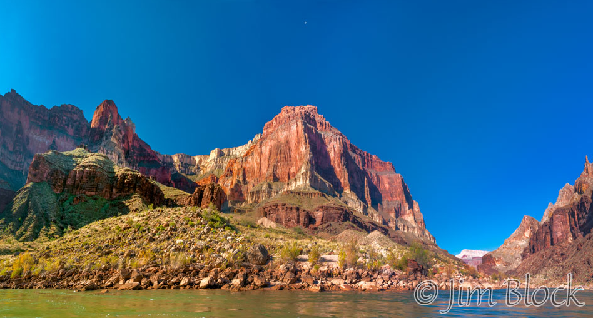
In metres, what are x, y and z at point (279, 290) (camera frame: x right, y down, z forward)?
(-1.64, 12.59, 32.08)

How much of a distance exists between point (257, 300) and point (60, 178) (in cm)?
6793

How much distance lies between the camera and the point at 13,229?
57.3 m

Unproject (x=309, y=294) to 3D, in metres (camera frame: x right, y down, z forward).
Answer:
(1.20, 12.09, 29.95)

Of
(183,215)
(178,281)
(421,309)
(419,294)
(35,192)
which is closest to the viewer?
(421,309)

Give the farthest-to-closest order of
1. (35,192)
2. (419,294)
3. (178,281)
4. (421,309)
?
1. (35,192)
2. (419,294)
3. (178,281)
4. (421,309)

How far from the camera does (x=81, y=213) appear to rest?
65.8 m

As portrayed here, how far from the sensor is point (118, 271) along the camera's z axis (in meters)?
31.7

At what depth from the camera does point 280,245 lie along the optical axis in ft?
183

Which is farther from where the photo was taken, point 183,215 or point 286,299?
point 183,215

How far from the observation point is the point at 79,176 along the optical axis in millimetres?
73064

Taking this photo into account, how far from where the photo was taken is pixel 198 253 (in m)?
38.2

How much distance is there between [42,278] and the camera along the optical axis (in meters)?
32.9

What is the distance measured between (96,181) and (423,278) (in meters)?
69.4

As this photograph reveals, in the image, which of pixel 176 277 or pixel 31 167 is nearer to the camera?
pixel 176 277

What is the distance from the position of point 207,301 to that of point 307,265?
27371 mm

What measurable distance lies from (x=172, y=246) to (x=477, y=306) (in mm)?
30739

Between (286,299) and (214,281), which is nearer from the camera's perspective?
(286,299)

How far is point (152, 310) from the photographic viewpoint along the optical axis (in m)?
17.9

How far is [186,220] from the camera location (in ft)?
148

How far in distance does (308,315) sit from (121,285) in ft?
64.5

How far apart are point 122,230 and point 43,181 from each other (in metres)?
41.2

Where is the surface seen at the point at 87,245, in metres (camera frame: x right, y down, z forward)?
(-24.80, 10.32, 39.92)
